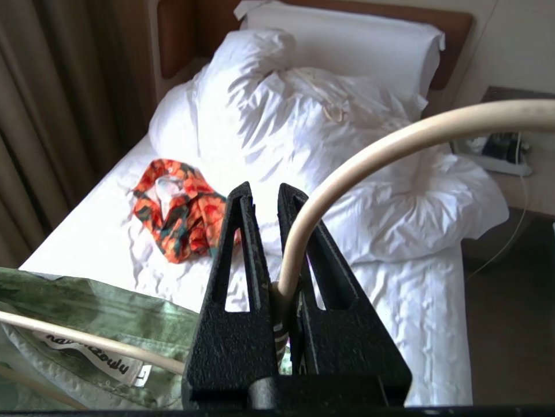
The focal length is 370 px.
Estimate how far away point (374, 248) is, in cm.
100.4
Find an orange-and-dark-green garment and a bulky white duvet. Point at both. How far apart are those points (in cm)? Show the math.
Orange-and-dark-green garment: at (184, 232), depth ~ 103.8 cm
Bulky white duvet: at (264, 122), depth ~ 101.7 cm
Gap in the image plane ~ 37.3 cm
Depth gap = 103.8 - 101.7 = 2.1 cm
Distance = sqrt(gap in the image plane**2 + depth gap**2) = sqrt(37.3**2 + 2.1**2) = 37.4 cm
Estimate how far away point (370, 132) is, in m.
1.05
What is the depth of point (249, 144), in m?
1.03
